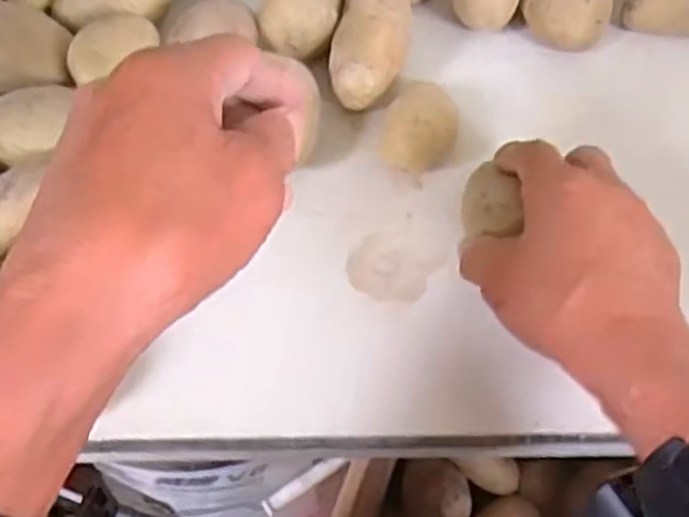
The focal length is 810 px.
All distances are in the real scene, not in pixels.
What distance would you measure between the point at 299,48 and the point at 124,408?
0.252 metres

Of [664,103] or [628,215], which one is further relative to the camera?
[664,103]

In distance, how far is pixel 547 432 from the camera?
1.320 ft

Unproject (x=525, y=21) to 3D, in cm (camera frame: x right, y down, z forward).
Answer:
(12.5, -16.3, 55.2)

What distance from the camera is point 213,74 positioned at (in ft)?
0.892

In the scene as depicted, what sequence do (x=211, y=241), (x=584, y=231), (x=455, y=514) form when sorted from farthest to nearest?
(x=455, y=514)
(x=584, y=231)
(x=211, y=241)

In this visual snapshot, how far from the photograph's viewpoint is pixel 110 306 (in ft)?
0.715

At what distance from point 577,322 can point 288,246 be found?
0.196 m

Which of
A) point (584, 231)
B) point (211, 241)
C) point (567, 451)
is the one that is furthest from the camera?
point (567, 451)

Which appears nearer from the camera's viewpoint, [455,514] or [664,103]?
[664,103]

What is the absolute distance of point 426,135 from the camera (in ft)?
1.546

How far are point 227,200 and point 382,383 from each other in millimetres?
216

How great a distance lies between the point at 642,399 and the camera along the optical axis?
0.292 metres

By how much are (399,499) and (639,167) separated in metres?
0.336

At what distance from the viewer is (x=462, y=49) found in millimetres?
554

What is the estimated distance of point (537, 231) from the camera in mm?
360

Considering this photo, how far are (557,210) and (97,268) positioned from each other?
21.6cm

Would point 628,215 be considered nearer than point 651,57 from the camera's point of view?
Yes

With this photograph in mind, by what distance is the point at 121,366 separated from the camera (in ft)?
0.734

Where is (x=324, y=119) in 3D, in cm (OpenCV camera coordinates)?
(-1.3, -8.8, 51.1)

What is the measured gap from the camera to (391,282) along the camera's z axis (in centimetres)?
45.9

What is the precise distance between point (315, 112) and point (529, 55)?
0.167 meters

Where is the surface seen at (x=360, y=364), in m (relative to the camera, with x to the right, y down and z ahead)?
(0.008, 0.058, 0.440)
